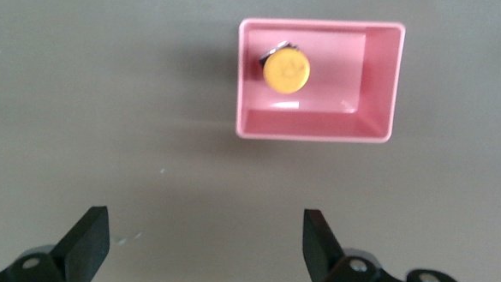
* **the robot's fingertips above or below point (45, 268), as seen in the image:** Above.
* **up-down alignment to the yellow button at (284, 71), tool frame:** Up 0.067 m.
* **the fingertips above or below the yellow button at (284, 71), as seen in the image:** Below.
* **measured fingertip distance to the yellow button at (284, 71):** 0.157 m.
